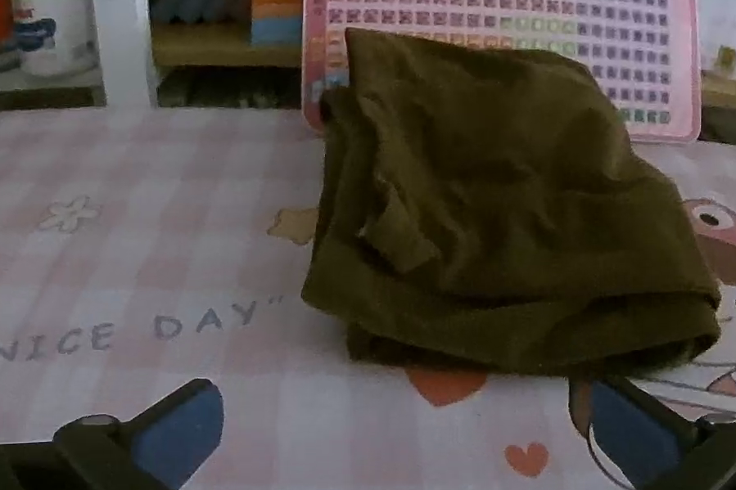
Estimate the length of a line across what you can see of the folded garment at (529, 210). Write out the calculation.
Actual span ≈ 16.8 cm
Endpoints: (321, 191), (692, 225)
Span in pixels = √((692 − 321)² + (225 − 191)²) = 373 px
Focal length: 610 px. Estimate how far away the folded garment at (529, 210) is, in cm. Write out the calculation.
Depth = focal length × actual span ÷ span in pixels = 610 × 16.8 ÷ 373 = 27.5 cm
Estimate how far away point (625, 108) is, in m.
0.435
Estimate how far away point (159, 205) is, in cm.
32.7
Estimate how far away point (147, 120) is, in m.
0.417
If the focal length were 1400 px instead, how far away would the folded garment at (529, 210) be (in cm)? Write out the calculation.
Depth = focal length × actual span ÷ span in pixels = 1400 × 16.8 ÷ 373 = 63.1 cm
